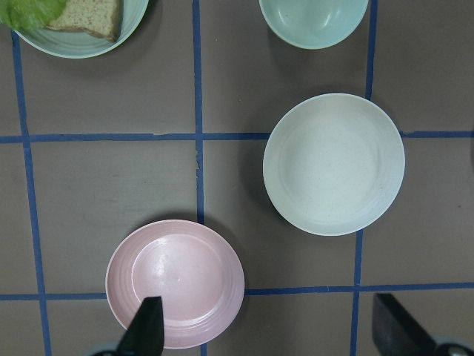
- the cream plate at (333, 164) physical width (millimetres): 201
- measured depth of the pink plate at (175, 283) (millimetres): 534
